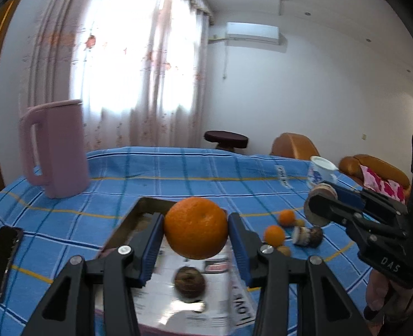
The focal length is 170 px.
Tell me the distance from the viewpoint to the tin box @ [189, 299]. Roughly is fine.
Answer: 0.15 meters
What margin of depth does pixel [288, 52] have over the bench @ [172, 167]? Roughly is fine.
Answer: 1.50 meters
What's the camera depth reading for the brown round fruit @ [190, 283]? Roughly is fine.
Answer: 0.15 meters
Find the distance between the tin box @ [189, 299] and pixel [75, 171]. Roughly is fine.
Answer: 0.34 meters
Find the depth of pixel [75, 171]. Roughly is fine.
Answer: 0.30 meters
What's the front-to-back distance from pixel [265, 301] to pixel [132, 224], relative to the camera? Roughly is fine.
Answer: 0.19 meters
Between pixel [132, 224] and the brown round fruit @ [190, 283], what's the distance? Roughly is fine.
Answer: 0.14 meters
